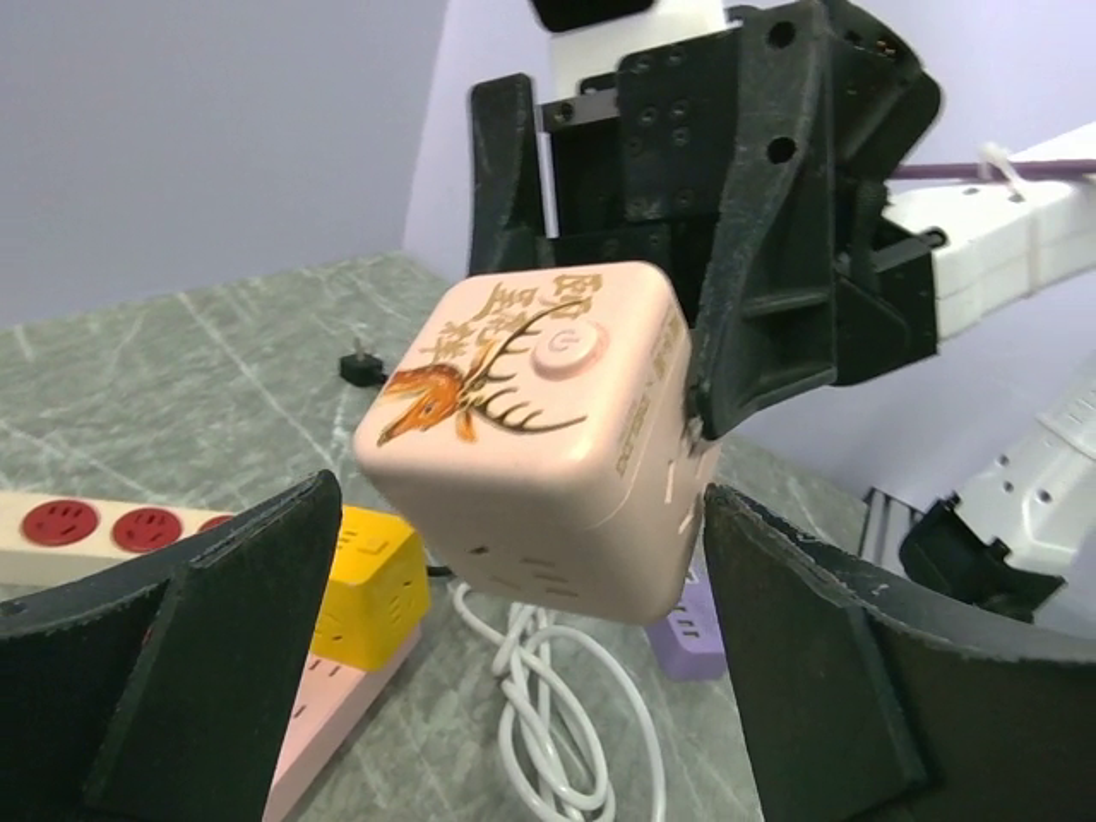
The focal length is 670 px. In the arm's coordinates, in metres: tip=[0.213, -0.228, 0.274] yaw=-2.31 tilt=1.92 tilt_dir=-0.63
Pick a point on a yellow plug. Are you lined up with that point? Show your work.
Yellow plug: pixel (379, 591)
Spot straight below the gripper: (519, 495)
Offset right in the image ≈ -0.035 m
Offset up in the image ≈ 0.130 m (as if seen from straight overhead; perspective puts the point's pixel below the landing spot)
Image right, in the arm's axes = (cos(yaw), sin(yaw)) = (cos(-2.31), sin(-2.31)) = (-0.674, -0.739)
Image up, in the arm's axes = (-sin(yaw), cos(yaw)) = (0.739, -0.674)
Move = offset right × image right + offset up × image up = -0.035 × (-0.674, -0.739) + 0.130 × (0.739, -0.674) = (0.120, -0.062) m
New position = tip + move = (0.213, -0.228) + (0.120, -0.062) = (0.333, -0.290) m
Length of the move = √(0.120² + (-0.062)²) = 0.135 m
Lined up (within 0.02 m)? 0.135 ≥ 0.02, so no
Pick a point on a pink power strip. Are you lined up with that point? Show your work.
Pink power strip: pixel (59, 540)
Spot straight below the gripper: (519, 495)
Offset right in the image ≈ -0.217 m
Offset up in the image ≈ 0.164 m (as if seen from straight overhead; perspective puts the point's pixel below the landing spot)
Image right, in the arm's axes = (cos(yaw), sin(yaw)) = (cos(-2.31), sin(-2.31)) = (-0.674, -0.739)
Image up, in the arm's axes = (-sin(yaw), cos(yaw)) = (0.739, -0.674)
Move = offset right × image right + offset up × image up = -0.217 × (-0.674, -0.739) + 0.164 × (0.739, -0.674) = (0.267, 0.050) m
New position = tip + move = (0.213, -0.228) + (0.267, 0.050) = (0.480, -0.178) m
Length of the move = √(0.267² + 0.050²) = 0.272 m
Lined up (within 0.02 m)? 0.272 ≥ 0.02, so no
